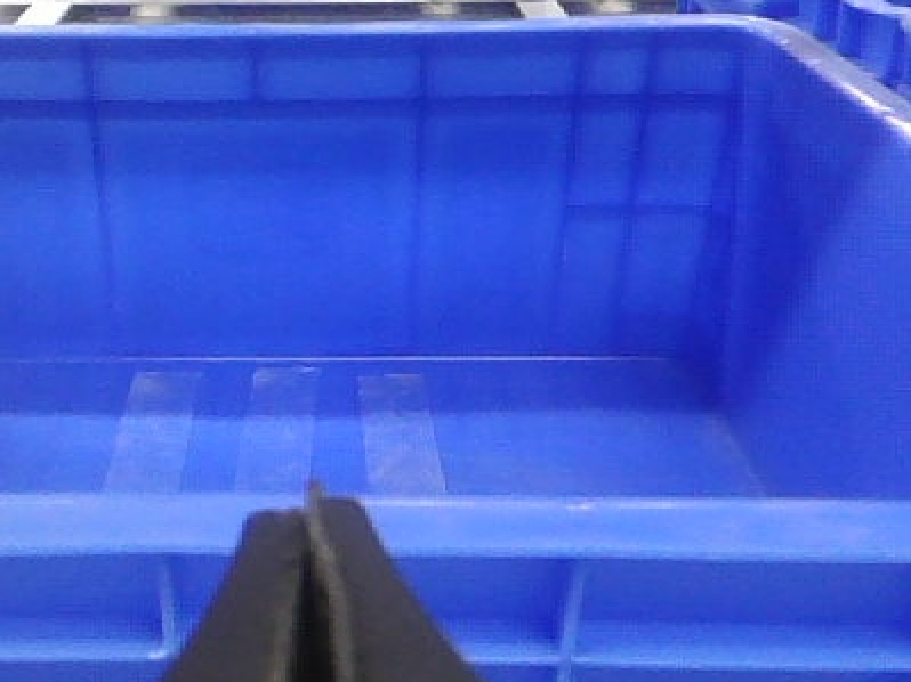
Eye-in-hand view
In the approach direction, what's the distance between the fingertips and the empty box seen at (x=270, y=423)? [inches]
12.4 in.
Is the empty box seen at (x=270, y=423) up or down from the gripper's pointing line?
Down.
